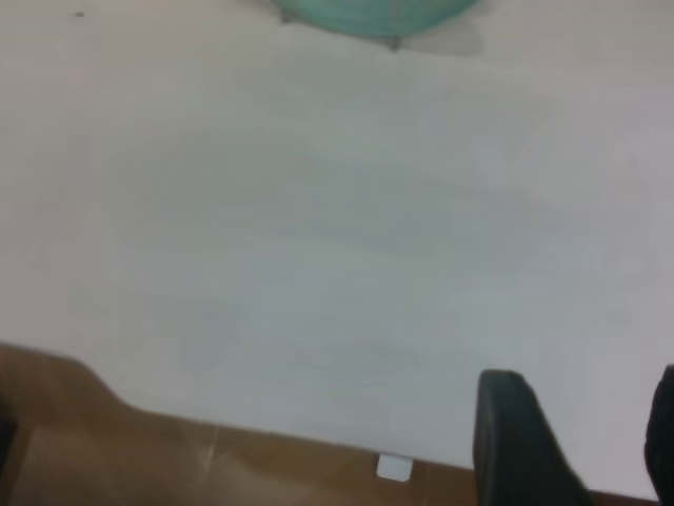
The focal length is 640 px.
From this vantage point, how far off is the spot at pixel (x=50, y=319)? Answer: It's 40.0 cm away.
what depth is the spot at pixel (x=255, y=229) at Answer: Depth: 42.8 cm.
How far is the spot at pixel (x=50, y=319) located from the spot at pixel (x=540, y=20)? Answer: They're about 41.3 cm apart.
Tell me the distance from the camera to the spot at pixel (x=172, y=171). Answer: About 43.7 cm from the camera.
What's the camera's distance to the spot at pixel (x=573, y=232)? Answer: The camera is 44.1 cm from the spot at pixel (x=573, y=232).
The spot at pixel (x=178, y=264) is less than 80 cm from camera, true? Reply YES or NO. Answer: YES.
